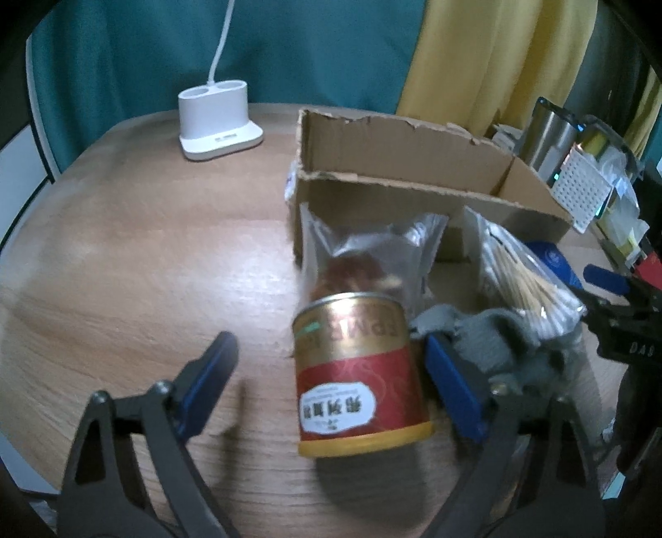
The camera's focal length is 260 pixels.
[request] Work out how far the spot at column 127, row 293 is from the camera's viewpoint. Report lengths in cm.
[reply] The spot at column 127, row 293 sits about 13.9 centimeters away.
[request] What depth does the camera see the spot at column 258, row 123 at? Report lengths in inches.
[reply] 12.8 inches, roughly.
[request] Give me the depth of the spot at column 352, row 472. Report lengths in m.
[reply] Maybe 0.099 meters.
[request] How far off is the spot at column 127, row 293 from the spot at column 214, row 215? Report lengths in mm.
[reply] It's about 96 millimeters.
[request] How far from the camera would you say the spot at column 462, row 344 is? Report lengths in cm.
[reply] I'd estimate 11.3 centimeters.
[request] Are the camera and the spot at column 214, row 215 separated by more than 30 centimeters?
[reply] Nope
